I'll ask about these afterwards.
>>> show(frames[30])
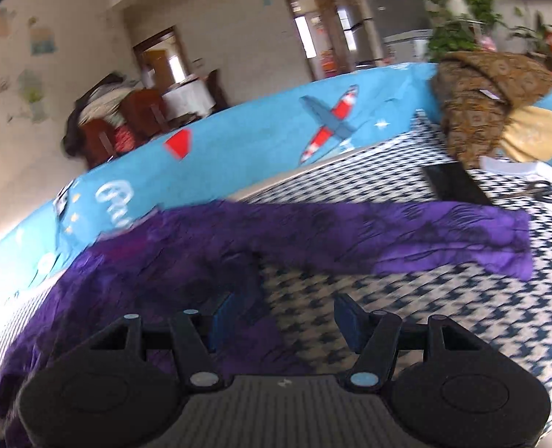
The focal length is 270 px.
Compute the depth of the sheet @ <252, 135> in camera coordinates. 519 mm
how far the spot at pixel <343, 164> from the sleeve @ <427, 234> 275 mm
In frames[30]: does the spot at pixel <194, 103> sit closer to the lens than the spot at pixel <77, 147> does no
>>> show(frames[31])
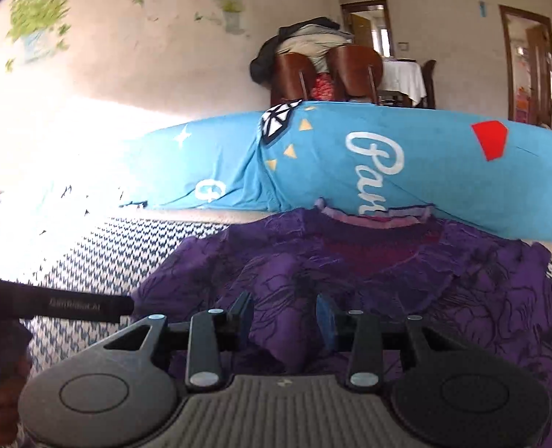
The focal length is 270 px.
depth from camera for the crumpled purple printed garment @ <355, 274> 275 mm
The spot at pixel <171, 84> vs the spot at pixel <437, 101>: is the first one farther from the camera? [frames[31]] no
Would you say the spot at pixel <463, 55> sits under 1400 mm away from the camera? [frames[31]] no
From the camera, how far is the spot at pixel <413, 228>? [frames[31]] 312 mm
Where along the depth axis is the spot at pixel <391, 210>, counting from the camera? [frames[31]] 351 mm
